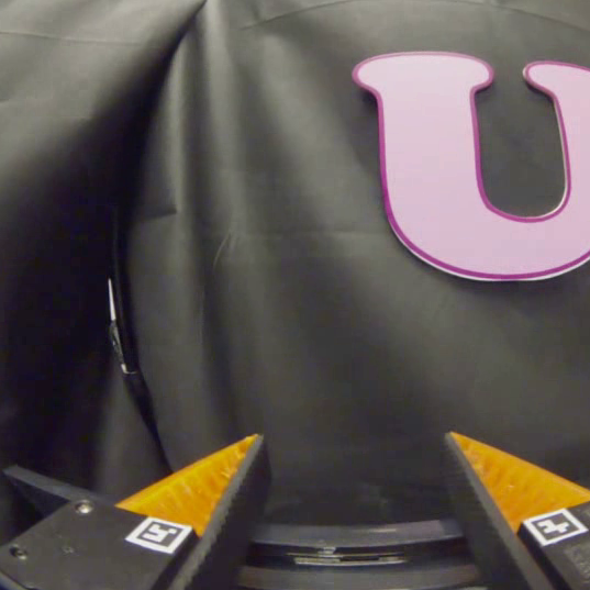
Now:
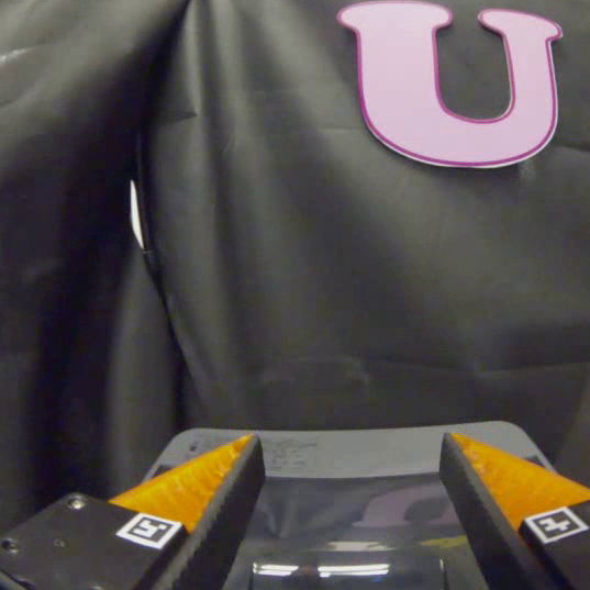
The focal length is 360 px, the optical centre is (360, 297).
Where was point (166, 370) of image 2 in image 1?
hidden
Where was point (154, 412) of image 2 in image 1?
hidden
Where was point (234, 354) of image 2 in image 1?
hidden
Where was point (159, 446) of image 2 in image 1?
hidden
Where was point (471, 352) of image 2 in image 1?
hidden
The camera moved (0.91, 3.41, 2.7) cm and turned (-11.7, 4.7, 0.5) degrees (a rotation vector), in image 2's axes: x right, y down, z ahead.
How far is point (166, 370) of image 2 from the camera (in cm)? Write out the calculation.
In image 1: hidden, so can't triangulate
Depth by eye ≈ 35.6 cm
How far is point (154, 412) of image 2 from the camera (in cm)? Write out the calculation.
In image 1: hidden, so can't triangulate
Depth by eye ≈ 33.7 cm
